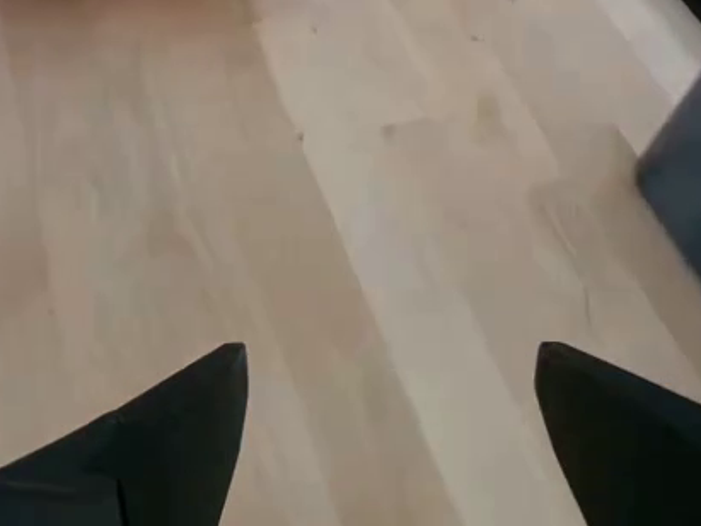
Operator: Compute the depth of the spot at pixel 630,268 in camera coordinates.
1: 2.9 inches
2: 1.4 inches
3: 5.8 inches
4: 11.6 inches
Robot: 4
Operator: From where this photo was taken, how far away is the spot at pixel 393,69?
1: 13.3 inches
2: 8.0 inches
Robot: 1
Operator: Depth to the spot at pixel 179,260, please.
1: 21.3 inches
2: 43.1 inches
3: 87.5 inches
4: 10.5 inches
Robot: 4
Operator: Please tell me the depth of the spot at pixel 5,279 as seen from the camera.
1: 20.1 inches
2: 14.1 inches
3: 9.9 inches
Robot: 3
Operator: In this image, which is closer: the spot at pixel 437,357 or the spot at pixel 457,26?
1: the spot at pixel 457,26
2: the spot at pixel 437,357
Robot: 2
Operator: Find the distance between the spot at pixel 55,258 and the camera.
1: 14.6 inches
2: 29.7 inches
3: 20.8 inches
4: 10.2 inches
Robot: 4
